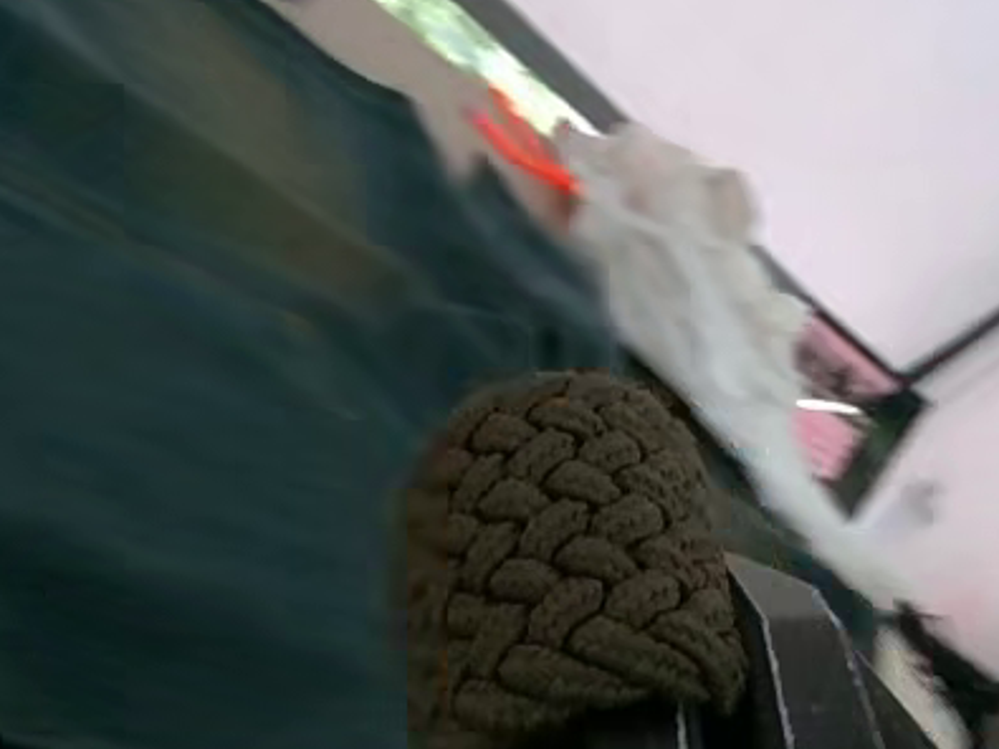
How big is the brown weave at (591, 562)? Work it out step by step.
Actual size ~ 2.4 cm
Endpoints: (405, 606), (708, 535)
Size in the image = sqrt((708 - 405)**2 + (606 - 535)**2) = 311 px
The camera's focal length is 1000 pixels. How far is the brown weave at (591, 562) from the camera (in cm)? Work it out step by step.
Depth = focal length * actual size / size in the image = 1000 * 2.4 / 311 = 7.7 cm
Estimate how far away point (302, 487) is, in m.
0.244
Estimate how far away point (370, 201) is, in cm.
38.4
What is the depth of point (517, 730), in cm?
6.5
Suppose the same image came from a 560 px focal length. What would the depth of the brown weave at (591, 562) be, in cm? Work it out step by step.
Depth = focal length * actual size / size in the image = 560 * 2.4 / 311 = 4.3 cm
